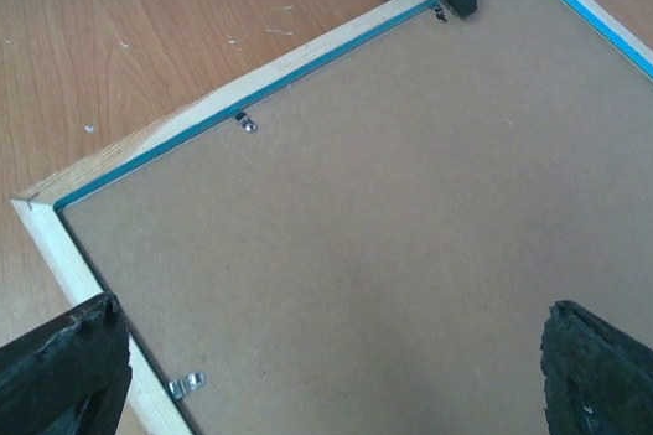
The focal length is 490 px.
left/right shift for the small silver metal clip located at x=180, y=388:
left: 0.08 m
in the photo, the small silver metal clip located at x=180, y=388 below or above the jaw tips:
below
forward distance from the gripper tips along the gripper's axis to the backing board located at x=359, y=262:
0.16 m
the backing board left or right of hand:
right
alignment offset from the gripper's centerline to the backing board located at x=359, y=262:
right: 0.01 m and down: 0.12 m
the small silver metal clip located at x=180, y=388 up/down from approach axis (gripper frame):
down: 0.15 m
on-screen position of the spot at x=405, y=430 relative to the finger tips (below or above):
below
